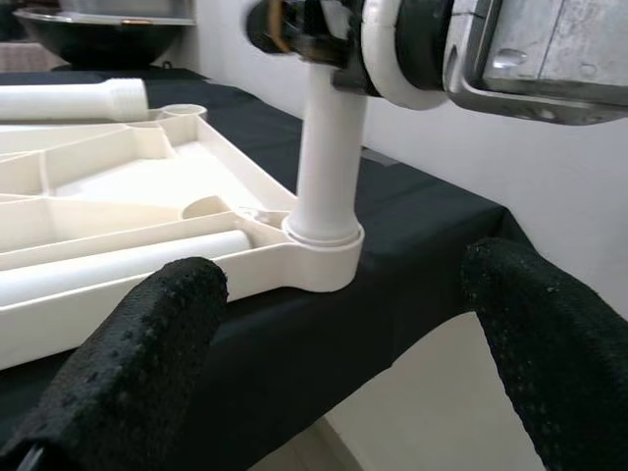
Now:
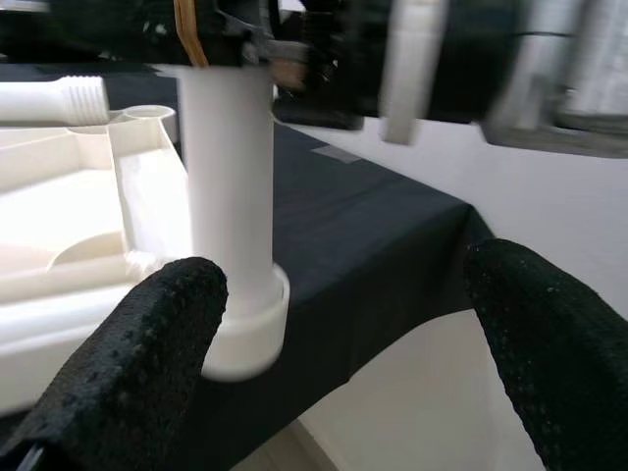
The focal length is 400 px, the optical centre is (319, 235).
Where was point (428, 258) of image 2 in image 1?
[460, 259]
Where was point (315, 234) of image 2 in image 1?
hidden
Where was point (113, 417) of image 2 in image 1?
on the gripper
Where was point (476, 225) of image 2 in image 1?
[511, 227]
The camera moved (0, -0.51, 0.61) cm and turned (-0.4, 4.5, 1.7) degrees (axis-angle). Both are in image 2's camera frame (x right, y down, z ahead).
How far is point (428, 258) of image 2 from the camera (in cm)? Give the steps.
Match in image 1: (460, 259)
Lens distortion: small
With the camera's turn undone = (460, 259) rotated by (0.4, -4.5, -1.7) degrees = (426, 252)
Disparity in y = 252 - 258 = -6 px, too small to triangulate
Estimated depth ≈ 34.2 cm
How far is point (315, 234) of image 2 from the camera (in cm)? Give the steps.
Match in image 1: hidden, so can't triangulate
Estimated depth ≈ 33.0 cm
